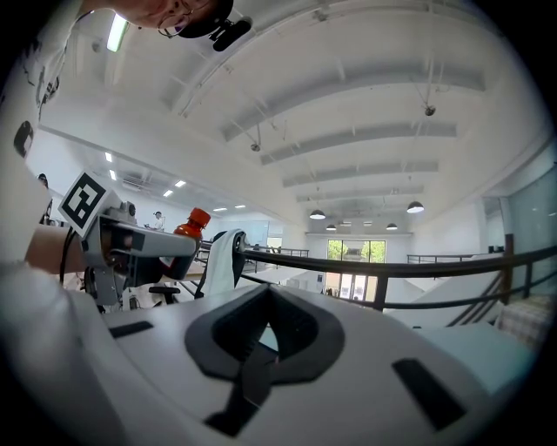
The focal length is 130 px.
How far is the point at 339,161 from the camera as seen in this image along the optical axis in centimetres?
360.1

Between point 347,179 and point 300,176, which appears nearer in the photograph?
point 347,179

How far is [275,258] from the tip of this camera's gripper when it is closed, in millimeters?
772

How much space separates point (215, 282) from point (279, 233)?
5.08 meters

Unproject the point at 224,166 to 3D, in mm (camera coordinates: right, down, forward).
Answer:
(-1385, -1481, 3267)

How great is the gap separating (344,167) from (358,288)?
5.99 meters

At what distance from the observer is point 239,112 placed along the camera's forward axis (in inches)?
86.61

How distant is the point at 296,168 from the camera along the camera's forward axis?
4.24 meters

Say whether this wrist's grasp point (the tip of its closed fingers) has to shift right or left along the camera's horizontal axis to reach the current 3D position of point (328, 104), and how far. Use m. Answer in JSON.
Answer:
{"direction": "right", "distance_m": 1.028}

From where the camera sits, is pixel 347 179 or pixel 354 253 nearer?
pixel 347 179

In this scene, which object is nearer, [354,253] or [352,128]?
[352,128]

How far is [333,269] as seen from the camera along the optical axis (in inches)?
26.96

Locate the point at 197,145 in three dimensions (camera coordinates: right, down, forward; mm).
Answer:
(-1897, -1858, 2647)

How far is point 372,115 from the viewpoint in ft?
6.31

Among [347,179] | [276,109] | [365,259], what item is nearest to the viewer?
[276,109]

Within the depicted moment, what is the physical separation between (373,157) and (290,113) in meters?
2.71

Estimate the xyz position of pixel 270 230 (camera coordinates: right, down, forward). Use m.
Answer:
(-0.278, 0.393, 5.897)

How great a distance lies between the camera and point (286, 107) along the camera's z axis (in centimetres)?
197.1

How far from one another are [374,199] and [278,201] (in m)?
4.14

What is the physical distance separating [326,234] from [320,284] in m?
2.75

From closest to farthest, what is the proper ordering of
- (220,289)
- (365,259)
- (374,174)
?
(220,289)
(374,174)
(365,259)

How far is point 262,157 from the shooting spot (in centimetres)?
385.8

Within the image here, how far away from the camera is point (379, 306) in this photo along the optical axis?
20.98 inches

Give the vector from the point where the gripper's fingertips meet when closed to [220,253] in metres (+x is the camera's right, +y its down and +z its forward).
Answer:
(-0.350, 0.148, 0.687)

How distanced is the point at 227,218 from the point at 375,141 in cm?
660.2

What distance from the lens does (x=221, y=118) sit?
2293 mm

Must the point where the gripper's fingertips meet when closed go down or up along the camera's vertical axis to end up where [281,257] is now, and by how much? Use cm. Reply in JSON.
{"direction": "down", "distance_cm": 18.0}
